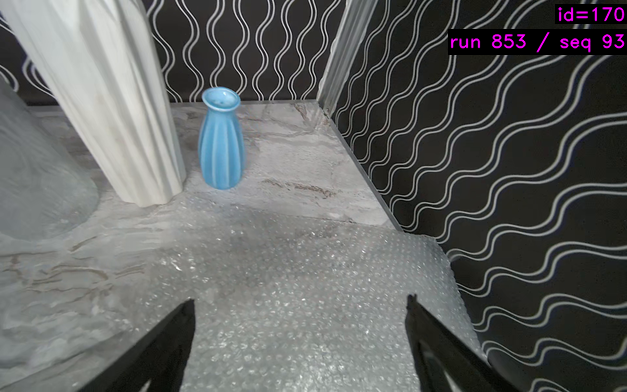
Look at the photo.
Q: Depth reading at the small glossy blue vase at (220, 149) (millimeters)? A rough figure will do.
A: 259 millimetres
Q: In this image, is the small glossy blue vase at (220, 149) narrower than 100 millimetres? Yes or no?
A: yes
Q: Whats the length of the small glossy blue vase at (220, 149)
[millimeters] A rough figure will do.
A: 122 millimetres
